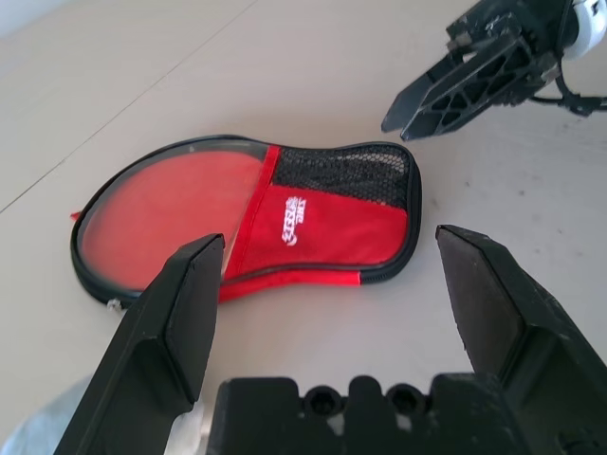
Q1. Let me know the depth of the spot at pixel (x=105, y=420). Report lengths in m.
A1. The camera is 0.063 m from the spot at pixel (x=105, y=420).

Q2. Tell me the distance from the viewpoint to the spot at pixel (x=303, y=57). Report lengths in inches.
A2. Estimated at 19.8 in.

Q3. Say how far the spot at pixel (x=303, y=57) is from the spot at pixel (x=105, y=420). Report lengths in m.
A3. That's roughly 0.514 m.

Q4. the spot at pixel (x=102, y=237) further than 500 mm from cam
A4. No

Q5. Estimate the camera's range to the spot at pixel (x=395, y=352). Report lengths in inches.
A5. 8.6 in from the camera.

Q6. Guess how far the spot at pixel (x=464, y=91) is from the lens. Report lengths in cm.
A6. I'd estimate 23.6 cm.

